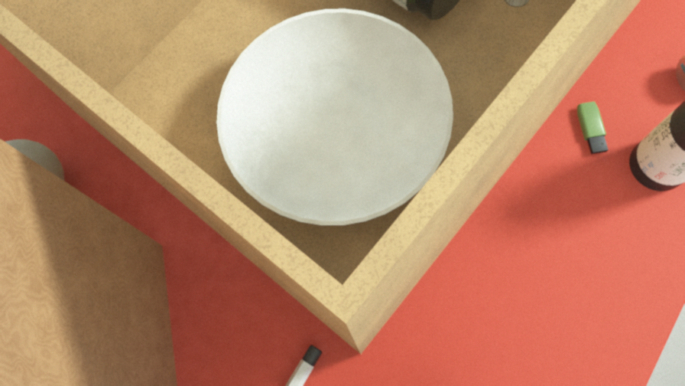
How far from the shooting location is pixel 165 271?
455 mm

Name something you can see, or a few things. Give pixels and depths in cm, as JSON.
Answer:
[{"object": "plug", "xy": [592, 127], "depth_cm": 46.2}, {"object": "bowl", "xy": [335, 116], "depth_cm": 47.8}]

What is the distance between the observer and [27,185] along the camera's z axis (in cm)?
27.8

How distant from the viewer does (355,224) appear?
45.5 cm

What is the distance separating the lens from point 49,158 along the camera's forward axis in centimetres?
44.5

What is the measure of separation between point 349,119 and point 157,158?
251mm

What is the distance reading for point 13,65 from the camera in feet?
1.693

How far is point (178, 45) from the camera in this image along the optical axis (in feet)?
1.672

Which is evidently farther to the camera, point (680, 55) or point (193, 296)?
point (680, 55)

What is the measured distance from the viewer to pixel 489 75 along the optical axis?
48.6cm

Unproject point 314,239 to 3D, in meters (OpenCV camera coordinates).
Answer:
(-0.021, 0.034, 0.453)

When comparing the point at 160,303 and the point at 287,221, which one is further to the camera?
the point at 287,221

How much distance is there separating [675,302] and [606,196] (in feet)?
0.285

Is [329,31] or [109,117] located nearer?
[109,117]

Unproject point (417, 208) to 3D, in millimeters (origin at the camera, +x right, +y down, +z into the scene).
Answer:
(29, 6, 231)

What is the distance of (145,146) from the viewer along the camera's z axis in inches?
9.65

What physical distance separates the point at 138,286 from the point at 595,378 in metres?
0.313

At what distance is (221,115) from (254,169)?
0.046 m
